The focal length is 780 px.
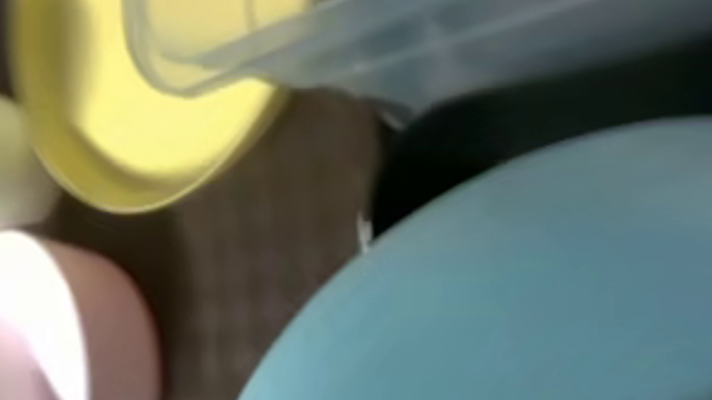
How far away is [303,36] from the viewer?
142 millimetres

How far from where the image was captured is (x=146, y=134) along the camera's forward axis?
320 millimetres

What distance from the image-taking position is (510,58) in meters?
0.172

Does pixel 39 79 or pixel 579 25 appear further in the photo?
pixel 39 79

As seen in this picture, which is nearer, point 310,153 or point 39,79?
point 310,153

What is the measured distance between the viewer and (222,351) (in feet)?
0.944

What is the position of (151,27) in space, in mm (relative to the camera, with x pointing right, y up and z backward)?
(-43, 37, -163)

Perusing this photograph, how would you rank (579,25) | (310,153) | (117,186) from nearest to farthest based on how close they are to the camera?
(579,25) < (310,153) < (117,186)

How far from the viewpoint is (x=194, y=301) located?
299 millimetres

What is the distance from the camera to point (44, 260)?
28.8 centimetres

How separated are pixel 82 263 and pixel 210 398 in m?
0.076

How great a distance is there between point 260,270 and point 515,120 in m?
0.112

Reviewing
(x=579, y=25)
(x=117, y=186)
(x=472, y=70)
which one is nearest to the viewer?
(x=579, y=25)

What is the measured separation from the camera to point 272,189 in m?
0.277

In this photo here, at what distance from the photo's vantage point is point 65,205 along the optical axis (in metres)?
0.358

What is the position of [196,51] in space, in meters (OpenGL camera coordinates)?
(-0.034, 0.031, -0.162)

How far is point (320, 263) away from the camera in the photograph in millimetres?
262

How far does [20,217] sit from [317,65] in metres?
0.244

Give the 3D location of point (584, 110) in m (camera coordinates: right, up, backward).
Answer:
(0.051, 0.020, -0.197)

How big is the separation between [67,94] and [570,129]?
0.790 feet

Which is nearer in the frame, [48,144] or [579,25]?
[579,25]

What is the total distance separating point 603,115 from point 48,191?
25.7cm

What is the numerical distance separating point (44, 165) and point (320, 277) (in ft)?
0.509
